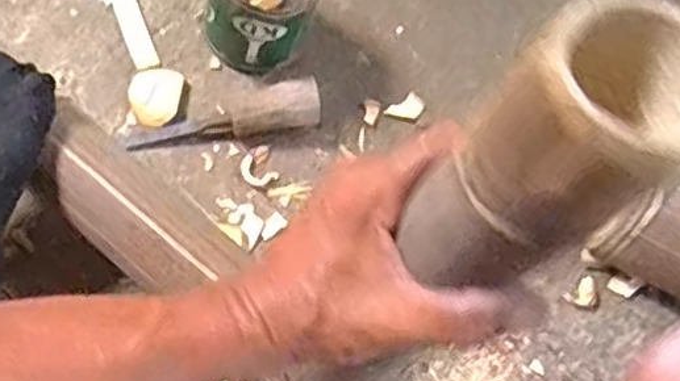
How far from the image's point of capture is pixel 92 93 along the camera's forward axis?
73.5 cm

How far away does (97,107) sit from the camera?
28.81 inches

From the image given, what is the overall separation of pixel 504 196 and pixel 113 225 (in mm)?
402

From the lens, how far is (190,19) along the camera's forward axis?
0.785 metres

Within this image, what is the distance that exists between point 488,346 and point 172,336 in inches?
17.33

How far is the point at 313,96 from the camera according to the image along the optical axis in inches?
29.14

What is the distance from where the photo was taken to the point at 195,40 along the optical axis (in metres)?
0.778

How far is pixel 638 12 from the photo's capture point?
248 mm

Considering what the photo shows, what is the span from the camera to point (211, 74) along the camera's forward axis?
0.766 metres

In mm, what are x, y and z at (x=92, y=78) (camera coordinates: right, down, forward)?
(-230, -105, 740)

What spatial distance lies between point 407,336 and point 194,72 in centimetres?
48.5

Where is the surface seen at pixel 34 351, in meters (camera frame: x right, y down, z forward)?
(-0.124, 0.066, 0.315)

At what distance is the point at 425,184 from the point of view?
0.342 metres

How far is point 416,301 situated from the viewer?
13.30 inches

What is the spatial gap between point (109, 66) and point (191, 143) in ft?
0.354

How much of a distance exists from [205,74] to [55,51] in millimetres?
142

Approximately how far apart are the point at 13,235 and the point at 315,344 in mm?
404

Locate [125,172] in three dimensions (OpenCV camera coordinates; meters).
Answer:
(-0.166, -0.014, 0.614)
